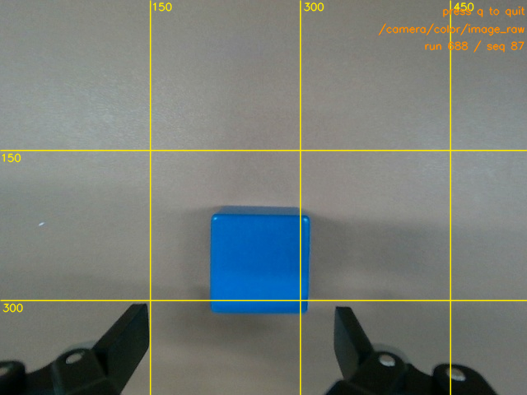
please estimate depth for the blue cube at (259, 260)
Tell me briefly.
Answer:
6.1 inches from the camera.
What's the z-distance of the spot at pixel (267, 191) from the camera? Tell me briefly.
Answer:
I'd say 7.7 inches.
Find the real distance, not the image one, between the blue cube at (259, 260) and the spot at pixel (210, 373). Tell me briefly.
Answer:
It comes to 4.0 inches.
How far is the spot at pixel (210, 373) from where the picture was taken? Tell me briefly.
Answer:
Somewhere near 8.0 inches.
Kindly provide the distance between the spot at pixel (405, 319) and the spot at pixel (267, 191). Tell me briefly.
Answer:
About 4.7 inches apart.
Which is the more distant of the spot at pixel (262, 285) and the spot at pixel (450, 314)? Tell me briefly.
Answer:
The spot at pixel (450, 314) sits farther back.
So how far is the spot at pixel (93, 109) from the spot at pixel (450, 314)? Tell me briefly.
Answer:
Estimated: 10.1 inches.
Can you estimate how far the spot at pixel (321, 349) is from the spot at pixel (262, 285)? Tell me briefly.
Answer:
Approximately 3.2 inches.
